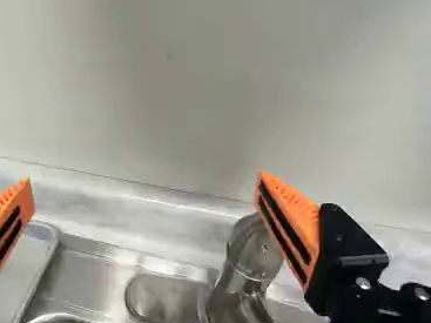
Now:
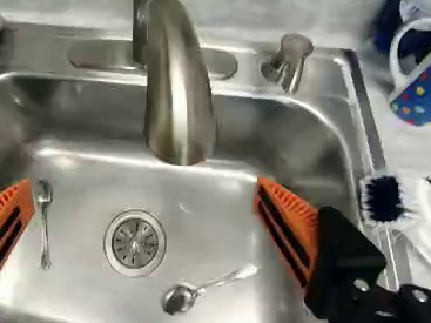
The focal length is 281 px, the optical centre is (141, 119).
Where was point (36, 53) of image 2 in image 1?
[89, 286]
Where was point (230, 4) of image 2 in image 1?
hidden
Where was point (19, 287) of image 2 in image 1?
out of view
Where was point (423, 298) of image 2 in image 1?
on the gripper
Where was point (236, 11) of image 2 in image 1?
hidden
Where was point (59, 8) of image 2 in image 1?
[119, 228]
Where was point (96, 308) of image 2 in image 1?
out of view
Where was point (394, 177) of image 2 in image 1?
out of view
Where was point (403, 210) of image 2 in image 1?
out of view
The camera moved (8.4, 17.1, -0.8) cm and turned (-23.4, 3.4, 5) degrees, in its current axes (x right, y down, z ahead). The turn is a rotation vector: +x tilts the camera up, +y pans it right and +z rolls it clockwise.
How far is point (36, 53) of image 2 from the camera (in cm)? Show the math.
Match in image 1: (89, 286)
Lens distortion: small
Corrected for the turn = (89, 286) rotated by (23.4, -3.4, -5) degrees = (88, 160)
Parallax in y = 160 - 53 = 107 px
Pixels from centre = 160 - 119 = 41 px
Depth = (focal length · move down - pixels from centre · move ahead) / parallax = (281 · 17.1 - 41 · (-0.8)) / 107 = (4805.1 - (-32.8)) / 107 = 4837.9 / 107 = 45.2 cm
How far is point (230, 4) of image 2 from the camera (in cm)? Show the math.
Match in image 1: hidden, so can't triangulate
Estimated depth ≈ 42.0 cm
